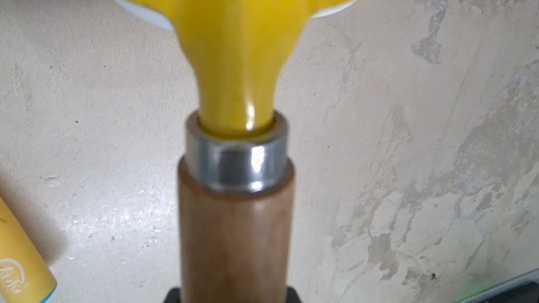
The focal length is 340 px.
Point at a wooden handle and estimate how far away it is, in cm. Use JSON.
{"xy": [234, 228], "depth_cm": 5.9}
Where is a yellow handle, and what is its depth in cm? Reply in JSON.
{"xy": [5, 250], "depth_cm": 18.9}
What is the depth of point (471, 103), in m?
0.314
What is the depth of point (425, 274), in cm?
33.5
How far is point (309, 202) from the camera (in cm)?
27.8
